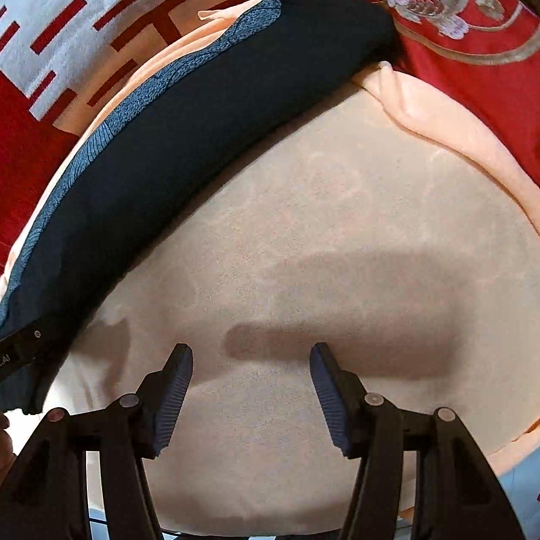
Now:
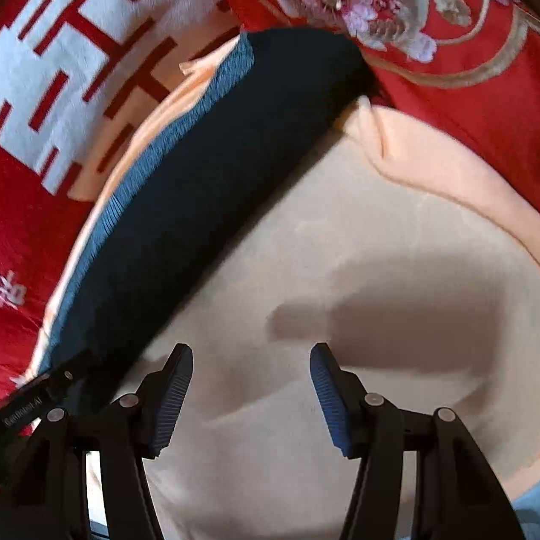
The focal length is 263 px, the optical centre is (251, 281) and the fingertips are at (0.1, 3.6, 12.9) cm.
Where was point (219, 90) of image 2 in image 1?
[238, 35]
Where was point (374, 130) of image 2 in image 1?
[393, 89]
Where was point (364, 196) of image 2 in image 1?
[376, 146]
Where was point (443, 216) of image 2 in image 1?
[454, 173]
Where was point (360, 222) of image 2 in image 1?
[369, 170]
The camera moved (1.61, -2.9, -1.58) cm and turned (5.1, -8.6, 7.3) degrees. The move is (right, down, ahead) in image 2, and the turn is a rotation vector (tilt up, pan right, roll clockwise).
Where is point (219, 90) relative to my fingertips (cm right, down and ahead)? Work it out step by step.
Same point in image 1: (238, 35)
Lens distortion: too large to triangulate
Depth by eye ≈ 19.2 cm
Right of the camera ≈ -3.0 cm
Down from the camera ≈ -17.3 cm
Offset = (right, down, depth) - fingertips = (-3.0, -17.3, 19.2) - (0.1, 3.6, 12.9) = (-3.1, -20.9, 6.3) cm
Would closing now pinch that exact spot? no
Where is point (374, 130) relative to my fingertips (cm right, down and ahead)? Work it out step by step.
Same point in image 1: (393, 89)
Lens distortion: too large to triangulate
Depth by eye ≈ 12.7 cm
Right of the camera ≈ 7.4 cm
Down from the camera ≈ -9.1 cm
Offset = (right, down, depth) - fingertips = (7.4, -9.1, 12.7) - (0.1, 3.6, 12.9) = (7.3, -12.7, -0.2) cm
Would closing now pinch that exact spot? no
